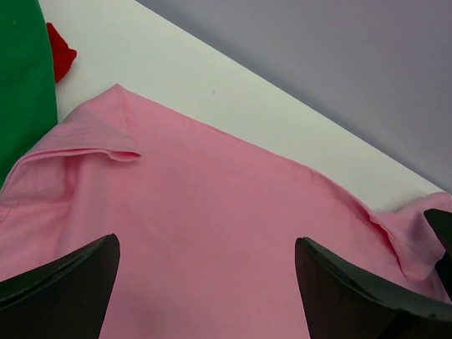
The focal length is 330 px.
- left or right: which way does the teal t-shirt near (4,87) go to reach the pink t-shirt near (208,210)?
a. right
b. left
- a
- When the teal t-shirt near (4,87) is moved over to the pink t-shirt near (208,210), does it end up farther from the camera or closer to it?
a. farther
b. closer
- a
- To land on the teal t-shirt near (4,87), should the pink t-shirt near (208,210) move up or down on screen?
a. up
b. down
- a
